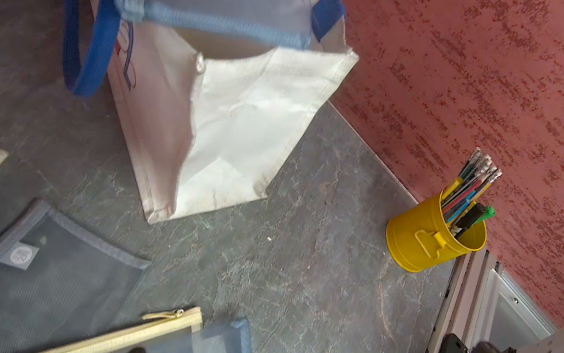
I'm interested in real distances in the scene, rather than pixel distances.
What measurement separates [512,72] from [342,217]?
1.057 ft

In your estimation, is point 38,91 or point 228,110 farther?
point 38,91

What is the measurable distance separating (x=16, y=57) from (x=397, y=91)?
542 mm

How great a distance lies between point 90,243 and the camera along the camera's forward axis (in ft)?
1.135

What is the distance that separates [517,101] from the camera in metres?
0.458

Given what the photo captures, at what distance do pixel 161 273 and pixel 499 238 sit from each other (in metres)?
0.590

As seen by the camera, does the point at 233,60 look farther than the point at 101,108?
No

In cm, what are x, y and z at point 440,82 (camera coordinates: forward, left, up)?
(51.8, -26.6, 14.7)

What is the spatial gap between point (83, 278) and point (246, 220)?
179mm

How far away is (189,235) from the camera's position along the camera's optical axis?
1.284 ft

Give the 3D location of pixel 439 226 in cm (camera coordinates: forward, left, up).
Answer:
(42.3, -21.6, -6.4)

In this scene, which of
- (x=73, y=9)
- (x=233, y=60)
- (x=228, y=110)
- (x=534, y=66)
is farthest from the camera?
(x=534, y=66)

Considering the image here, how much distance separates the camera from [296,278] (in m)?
0.421

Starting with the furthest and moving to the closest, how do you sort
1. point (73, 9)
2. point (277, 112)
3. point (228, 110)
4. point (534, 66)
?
point (534, 66)
point (73, 9)
point (277, 112)
point (228, 110)

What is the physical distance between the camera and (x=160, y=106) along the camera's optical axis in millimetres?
275

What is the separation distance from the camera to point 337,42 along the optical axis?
0.921 ft

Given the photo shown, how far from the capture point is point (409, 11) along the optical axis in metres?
0.497

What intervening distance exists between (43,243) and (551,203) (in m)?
0.693

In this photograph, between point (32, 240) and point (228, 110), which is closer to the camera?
point (228, 110)

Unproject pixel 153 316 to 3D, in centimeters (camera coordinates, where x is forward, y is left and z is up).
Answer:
(33.7, 12.7, -13.2)

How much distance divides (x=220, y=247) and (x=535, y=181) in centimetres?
50.5

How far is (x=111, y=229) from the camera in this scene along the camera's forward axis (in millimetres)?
361

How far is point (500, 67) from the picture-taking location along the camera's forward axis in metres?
0.453
